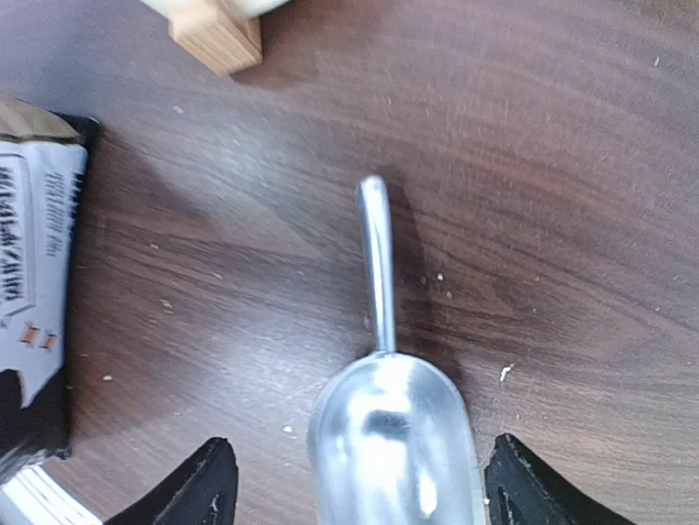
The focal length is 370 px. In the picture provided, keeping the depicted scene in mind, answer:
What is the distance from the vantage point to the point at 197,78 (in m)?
0.163

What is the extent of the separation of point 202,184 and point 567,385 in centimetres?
18.8

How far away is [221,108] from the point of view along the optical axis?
16.1 centimetres

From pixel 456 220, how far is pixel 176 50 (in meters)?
0.170

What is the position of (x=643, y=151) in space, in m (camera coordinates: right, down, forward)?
(0.127, -0.048, 0.121)

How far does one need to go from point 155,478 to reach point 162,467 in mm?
14

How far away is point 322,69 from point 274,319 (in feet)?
0.368

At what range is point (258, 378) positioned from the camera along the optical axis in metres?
0.164

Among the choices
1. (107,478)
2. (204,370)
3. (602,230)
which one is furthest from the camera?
(107,478)

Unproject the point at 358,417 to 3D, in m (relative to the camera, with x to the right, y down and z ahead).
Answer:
(0.004, 0.064, 0.145)

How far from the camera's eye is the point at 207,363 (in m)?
0.170

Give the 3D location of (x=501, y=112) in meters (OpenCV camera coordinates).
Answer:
(0.062, -0.061, 0.135)

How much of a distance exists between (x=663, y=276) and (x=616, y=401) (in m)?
0.059

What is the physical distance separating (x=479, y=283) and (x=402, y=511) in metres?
0.106

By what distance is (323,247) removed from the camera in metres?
0.154

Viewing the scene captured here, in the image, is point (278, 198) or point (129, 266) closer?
point (278, 198)

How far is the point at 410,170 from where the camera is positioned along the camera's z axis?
14.4cm

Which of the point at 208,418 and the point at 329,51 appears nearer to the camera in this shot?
the point at 329,51

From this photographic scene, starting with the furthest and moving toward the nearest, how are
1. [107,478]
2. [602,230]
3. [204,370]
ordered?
1. [107,478]
2. [204,370]
3. [602,230]

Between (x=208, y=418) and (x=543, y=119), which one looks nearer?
(x=543, y=119)

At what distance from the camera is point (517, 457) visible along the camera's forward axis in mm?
74

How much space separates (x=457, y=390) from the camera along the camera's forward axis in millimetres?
145

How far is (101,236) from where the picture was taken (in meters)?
0.182
